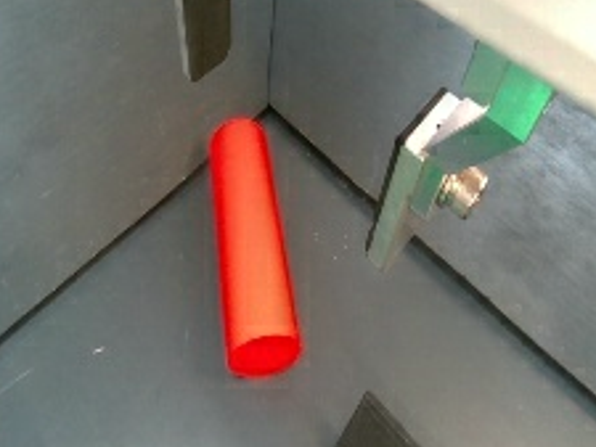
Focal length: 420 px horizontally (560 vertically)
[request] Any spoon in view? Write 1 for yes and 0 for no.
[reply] 0
